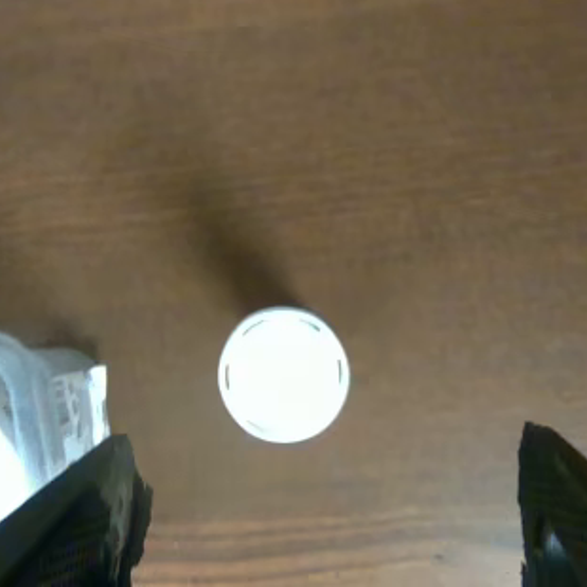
Q1. Could you estimate how far the white cap seen at 284,370 is from the camera?
A. 302 millimeters B. 163 millimeters
A1. B

Q2. For my lab report, what is the width of the white cap seen at 284,370?
A. 34 millimeters B. 7 millimeters C. 16 millimeters D. 74 millimeters
A2. A

